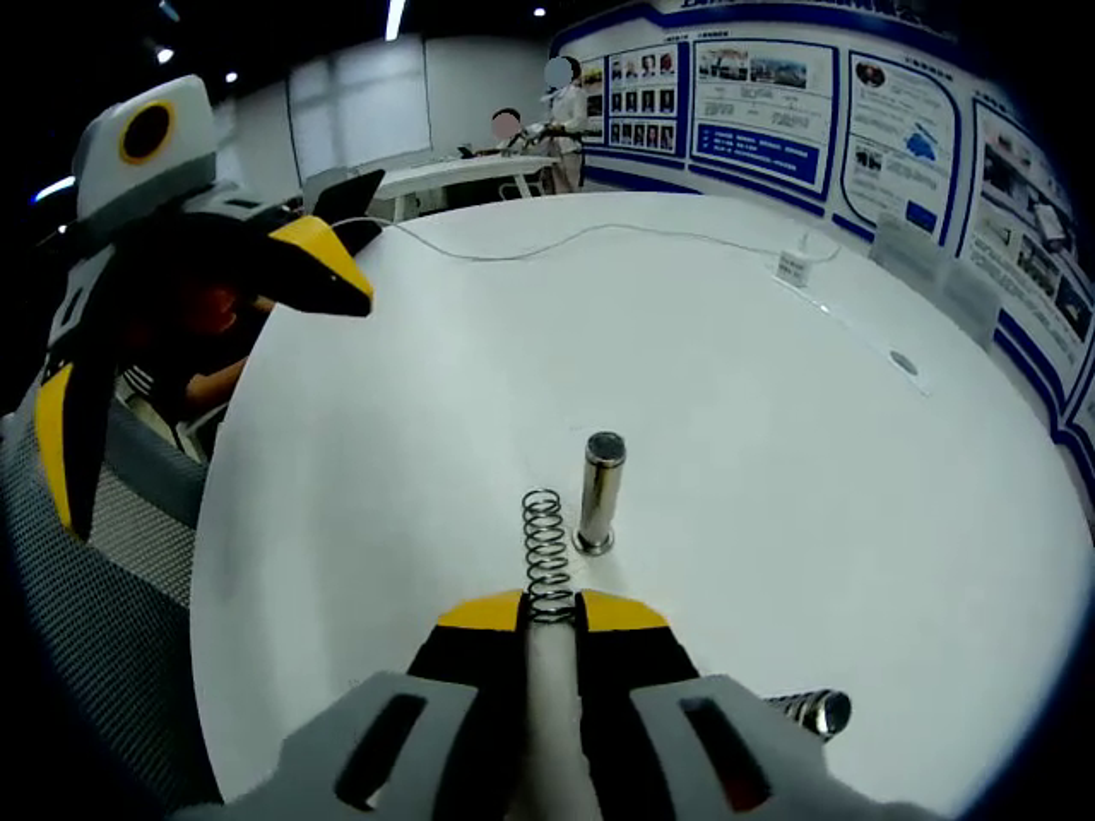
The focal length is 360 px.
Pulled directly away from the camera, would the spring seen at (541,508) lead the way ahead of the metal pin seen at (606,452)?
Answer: yes
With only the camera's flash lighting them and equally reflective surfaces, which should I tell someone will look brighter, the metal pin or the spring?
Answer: the metal pin
